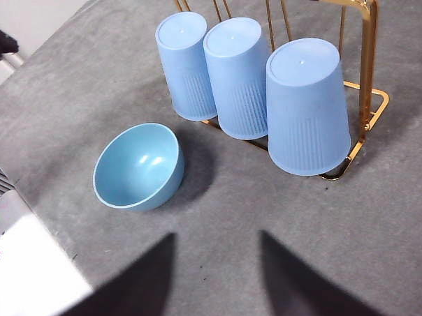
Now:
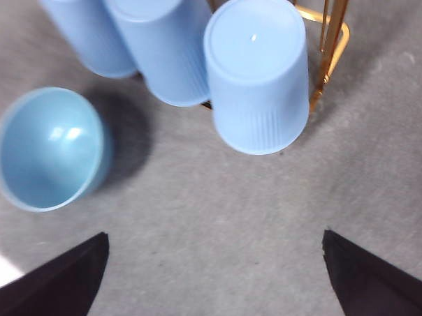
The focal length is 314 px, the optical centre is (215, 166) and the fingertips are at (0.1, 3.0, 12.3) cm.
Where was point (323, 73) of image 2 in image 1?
[362, 118]
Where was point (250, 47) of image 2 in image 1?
[299, 67]
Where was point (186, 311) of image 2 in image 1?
out of view
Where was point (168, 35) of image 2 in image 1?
[241, 70]
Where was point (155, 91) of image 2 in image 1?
[223, 126]
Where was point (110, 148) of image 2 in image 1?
[181, 171]
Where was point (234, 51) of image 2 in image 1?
[287, 69]
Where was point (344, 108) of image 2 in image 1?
[385, 154]
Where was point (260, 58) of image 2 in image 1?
[305, 72]
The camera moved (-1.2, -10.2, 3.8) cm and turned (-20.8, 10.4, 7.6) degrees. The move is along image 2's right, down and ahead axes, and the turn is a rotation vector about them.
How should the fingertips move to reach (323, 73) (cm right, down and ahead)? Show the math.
In image 1: (362, 118)
Lens distortion: small
Without the rotation = (362, 118) rotated by (20.8, -10.4, -7.6) degrees = (296, -21)
Shift in y = -21 - 73 = -94 px
Pixels from centre = -21 - 166 = -187 px
Depth = (focal length · move down - pixels from centre · move ahead) / shift = (314 · (-10.2) - (-187) · 3.8) / (-94) = (-3202.8 - (-710.6)) / (-94) = -2492.2 / (-94) = 26.5 cm
Right of the camera = (x - centre x) · depth / focal length = (323 - 215) · 26.5 / 314 = 9.1 cm
Down from the camera = (y - centre y) · depth / focal length = (73 - 166) · 26.5 / 314 = -7.8 cm
From the fingertips = (right, down, depth) - fingertips = (9.1, -7.8, 26.5) - (0.1, 3.0, 12.3) = (9.0, -10.8, 14.2) cm
If I closed now, would that point be between the fingertips? no
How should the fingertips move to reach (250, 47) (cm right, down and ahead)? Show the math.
In image 1: (299, 67)
Lens distortion: small
Without the rotation = (299, 67) rotated by (20.8, -10.4, -7.6) degrees = (226, -85)
Shift in y = -85 - 47 = -132 px
Pixels from centre = -85 - 166 = -251 px
Depth = (focal length · move down - pixels from centre · move ahead) / shift = (314 · (-10.2) - (-251) · 3.8) / (-132) = (-3202.8 - (-953.8)) / (-132) = -2249 / (-132) = 17.0 cm
Right of the camera = (x - centre x) · depth / focal length = (250 - 215) · 17.0 / 314 = 1.9 cm
Down from the camera = (y - centre y) · depth / focal length = (47 - 166) · 17.0 / 314 = -6.4 cm
From the fingertips = (right, down, depth) - fingertips = (1.9, -6.4, 17.0) - (0.1, 3.0, 12.3) = (1.8, -9.4, 4.7) cm
If I closed now, would that point be between the fingertips? no
